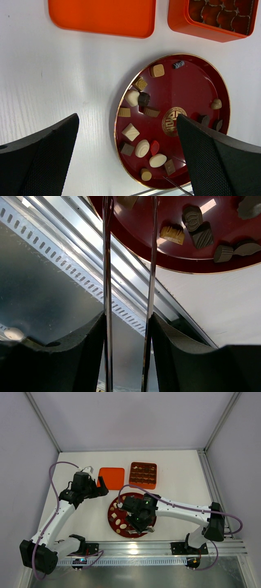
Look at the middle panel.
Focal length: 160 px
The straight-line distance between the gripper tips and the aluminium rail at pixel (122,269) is 14.5 cm.
